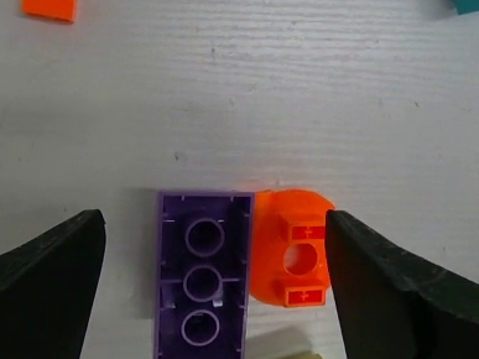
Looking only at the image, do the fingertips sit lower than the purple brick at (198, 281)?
No.

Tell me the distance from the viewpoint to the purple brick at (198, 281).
About 6.5 inches.

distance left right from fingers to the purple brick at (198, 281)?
0.2 inches left.

